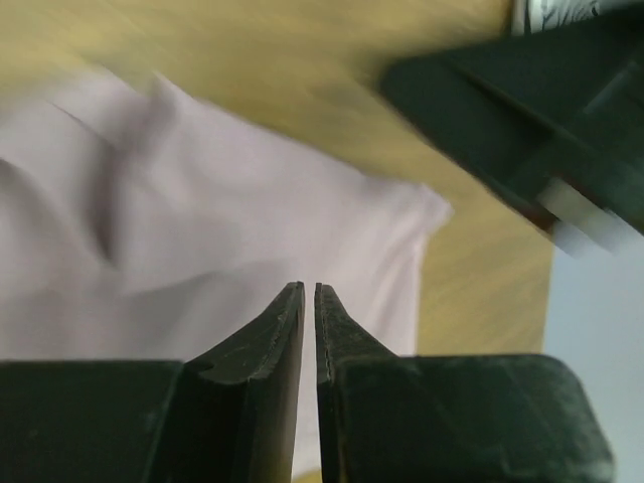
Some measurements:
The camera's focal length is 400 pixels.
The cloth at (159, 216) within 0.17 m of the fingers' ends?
yes
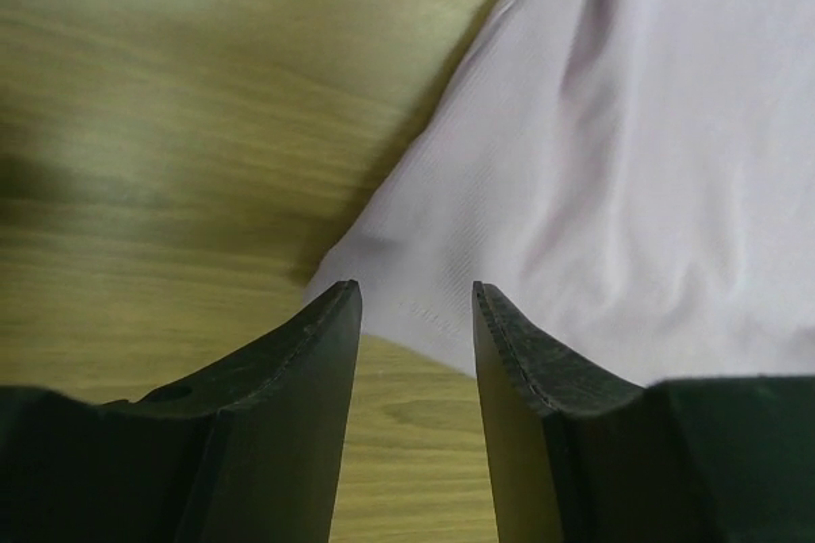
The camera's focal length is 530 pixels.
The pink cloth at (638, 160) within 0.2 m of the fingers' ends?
yes
